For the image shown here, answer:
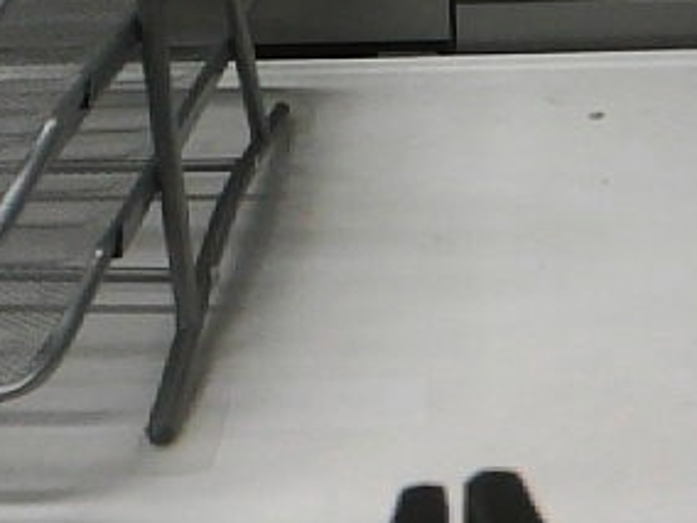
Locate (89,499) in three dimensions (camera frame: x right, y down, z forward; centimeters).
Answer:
(-9.0, 8.3, 43.4)

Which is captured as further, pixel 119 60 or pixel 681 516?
pixel 119 60

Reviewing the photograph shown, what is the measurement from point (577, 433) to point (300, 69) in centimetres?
36.9

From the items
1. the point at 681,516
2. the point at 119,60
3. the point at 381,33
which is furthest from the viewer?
the point at 381,33

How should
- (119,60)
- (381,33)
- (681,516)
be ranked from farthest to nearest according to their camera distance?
(381,33)
(119,60)
(681,516)

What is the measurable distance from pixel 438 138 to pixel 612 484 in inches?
10.96

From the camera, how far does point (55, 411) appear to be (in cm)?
47.7

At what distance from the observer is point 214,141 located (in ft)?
2.093

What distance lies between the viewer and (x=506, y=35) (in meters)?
0.742

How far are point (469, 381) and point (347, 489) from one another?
0.072 meters

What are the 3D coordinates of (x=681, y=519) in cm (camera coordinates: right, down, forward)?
(11.0, 8.6, 39.6)

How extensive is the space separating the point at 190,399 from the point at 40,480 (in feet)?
0.204

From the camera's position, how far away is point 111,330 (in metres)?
0.521

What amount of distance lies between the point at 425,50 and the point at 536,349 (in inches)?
12.48

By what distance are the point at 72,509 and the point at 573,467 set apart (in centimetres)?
17.4

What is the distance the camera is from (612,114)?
0.656 m

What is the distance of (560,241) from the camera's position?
0.550 m

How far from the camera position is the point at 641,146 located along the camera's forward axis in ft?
2.045

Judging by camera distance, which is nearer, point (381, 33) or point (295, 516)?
point (295, 516)

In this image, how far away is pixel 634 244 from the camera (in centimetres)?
54.4

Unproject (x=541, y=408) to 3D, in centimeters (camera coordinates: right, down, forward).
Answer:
(7.2, 5.5, 45.1)

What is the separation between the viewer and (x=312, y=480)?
431 mm
